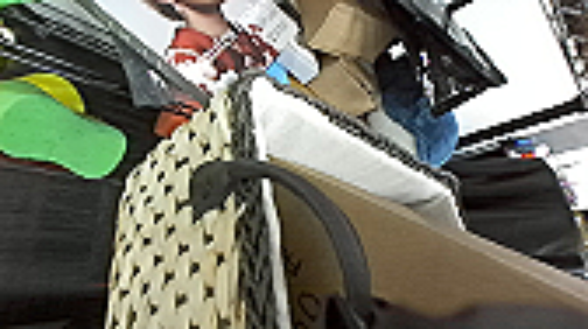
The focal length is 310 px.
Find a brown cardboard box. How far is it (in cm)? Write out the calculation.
Position in the image: (348, 29)
Opposite edges: (302, 20), (392, 36)
Apparent size = √((392 - 302)² + (36 - 20)²) = 91 px
True size ≈ 15.3 cm
Depth = focal length × true size / apparent size = 310 × 15.3 / 91 = 52.1 cm
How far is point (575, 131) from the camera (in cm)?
155.6
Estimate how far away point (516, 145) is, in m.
1.576
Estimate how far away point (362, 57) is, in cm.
56.4
